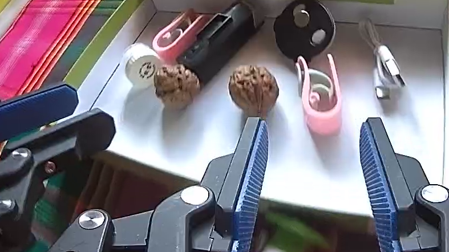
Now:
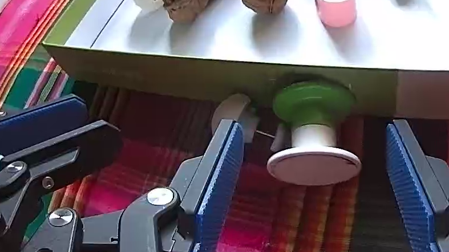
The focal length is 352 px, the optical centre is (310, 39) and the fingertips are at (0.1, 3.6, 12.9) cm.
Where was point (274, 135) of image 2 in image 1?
[257, 238]
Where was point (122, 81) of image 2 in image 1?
[117, 161]
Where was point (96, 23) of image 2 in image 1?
[92, 90]
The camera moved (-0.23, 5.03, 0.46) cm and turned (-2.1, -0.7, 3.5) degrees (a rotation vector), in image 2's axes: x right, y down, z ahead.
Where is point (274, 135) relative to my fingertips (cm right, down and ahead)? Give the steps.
In image 1: (257, 238)
Lens distortion: too large to triangulate
Depth by eye ≈ 13.8 cm
Right of the camera = (x − centre x) × depth / focal length = (274 − 310) × 13.8 / 352 = -1.4 cm
Down from the camera = (y − centre y) × depth / focal length = (135 − 39) × 13.8 / 352 = 3.8 cm
From the fingertips = (right, down, depth) − fingertips = (-1.4, 3.8, 13.8) − (0.1, 3.6, 12.9) = (-1.5, 0.2, 0.9) cm
Between the fingers? maybe
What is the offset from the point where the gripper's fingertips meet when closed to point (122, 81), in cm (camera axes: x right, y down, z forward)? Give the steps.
In image 1: (117, 161)
Lens distortion: too large to triangulate
Depth by eye ≈ 16.6 cm
Right of the camera ≈ -9.9 cm
Down from the camera ≈ 2.2 cm
From the fingertips = (right, down, depth) − fingertips = (-9.9, 2.2, 16.6) − (0.1, 3.6, 12.9) = (-10.0, -1.4, 3.7) cm
Between the fingers? no
